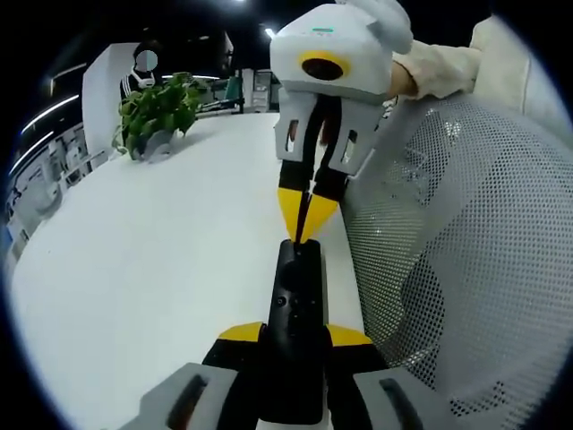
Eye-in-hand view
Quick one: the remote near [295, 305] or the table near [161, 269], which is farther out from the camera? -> The table is deeper.
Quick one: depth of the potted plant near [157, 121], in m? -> It's roughly 0.389m from the lens.
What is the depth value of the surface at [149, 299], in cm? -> 12.4cm or so.
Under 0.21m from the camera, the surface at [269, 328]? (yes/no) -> Yes
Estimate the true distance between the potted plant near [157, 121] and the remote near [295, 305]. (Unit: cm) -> That's roughly 64.0cm.
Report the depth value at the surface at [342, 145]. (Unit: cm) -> Close to 12.4cm.
